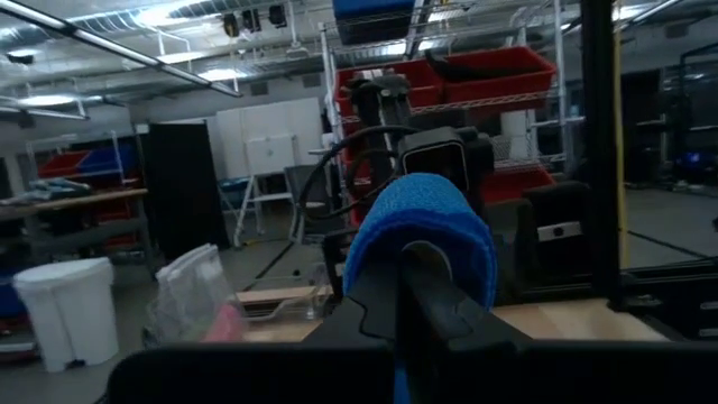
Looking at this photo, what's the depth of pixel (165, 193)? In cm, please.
It's roughly 407.7 cm from the lens.
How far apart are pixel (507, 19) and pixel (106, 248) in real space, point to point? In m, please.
4.715 m
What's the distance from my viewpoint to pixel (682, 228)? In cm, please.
Depth: 330.6 cm.
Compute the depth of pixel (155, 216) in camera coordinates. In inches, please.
It's about 155.7 in away.
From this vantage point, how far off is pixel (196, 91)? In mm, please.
Maybe 5046 mm.
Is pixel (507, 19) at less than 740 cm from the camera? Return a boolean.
True
